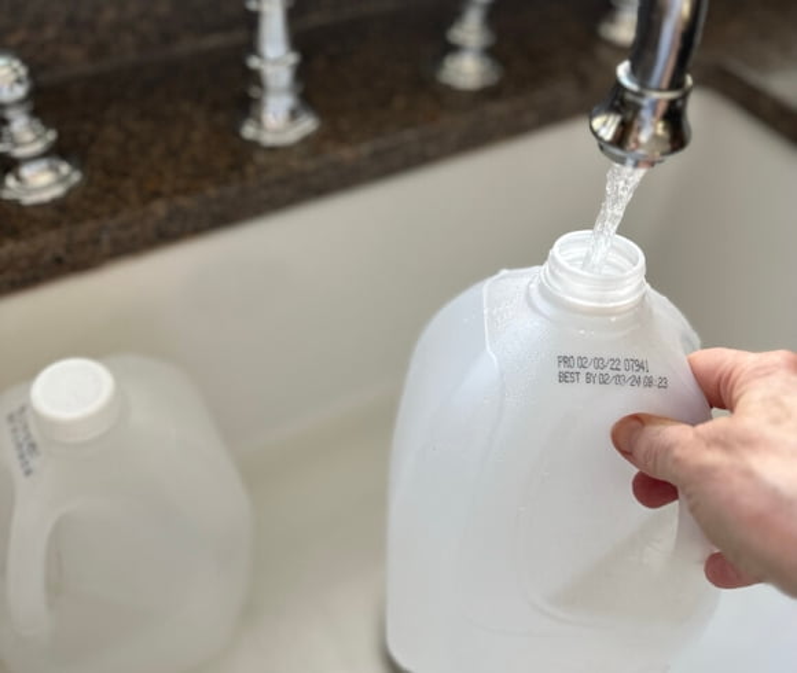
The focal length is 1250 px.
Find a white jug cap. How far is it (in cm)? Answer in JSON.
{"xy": [74, 400], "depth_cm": 56.4}
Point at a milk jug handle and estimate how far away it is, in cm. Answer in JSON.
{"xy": [29, 573], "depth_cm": 56.0}
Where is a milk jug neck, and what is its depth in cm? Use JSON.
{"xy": [592, 283], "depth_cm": 48.6}
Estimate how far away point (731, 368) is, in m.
0.497
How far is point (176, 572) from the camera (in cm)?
63.1
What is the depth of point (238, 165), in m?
0.669
